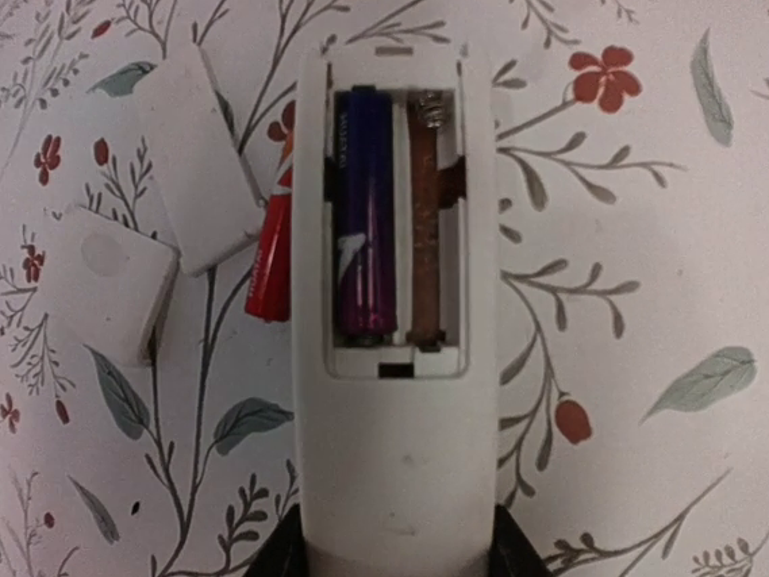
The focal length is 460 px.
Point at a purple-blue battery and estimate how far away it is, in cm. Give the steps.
Pixel: (365, 315)
Endpoints: (362, 88), (366, 345)
Size in the image = sqrt((366 - 362)^2 + (345 - 88)^2) = 257 px
True size ≈ 4.5 cm
Depth = focal length * true size / size in the image = 460 * 4.5 / 257 = 8.1 cm
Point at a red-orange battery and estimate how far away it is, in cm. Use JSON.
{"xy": [269, 302], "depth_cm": 9.5}
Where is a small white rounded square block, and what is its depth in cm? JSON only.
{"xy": [110, 274], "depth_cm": 10.9}
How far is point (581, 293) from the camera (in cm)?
9.2
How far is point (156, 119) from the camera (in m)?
0.111
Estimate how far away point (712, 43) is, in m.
0.085
